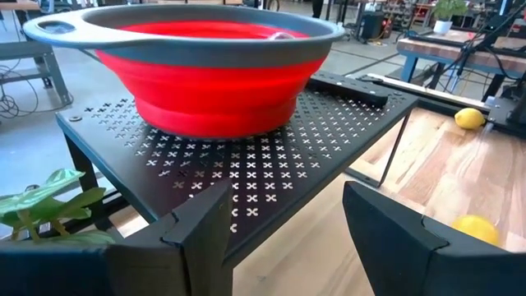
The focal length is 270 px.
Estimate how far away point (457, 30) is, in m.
1.66
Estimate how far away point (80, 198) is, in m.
0.18
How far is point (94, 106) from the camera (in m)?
0.26
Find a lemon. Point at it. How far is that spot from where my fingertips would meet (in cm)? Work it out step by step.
Where the fingertips would meet: at (289, 196), depth ≈ 11.0 cm
Lemon: at (470, 120), depth ≈ 55.8 cm
Ahead = object depth − fingertip depth = 55.8 − 11.0 = 44.8 cm
Right of the fingertips ≈ 42.6 cm
Down from the fingertips ≈ -8.2 cm
Distance = √(ahead² + right² + down²) = √(44.8² + 42.6² + (-8.2)²) = 62.4 cm
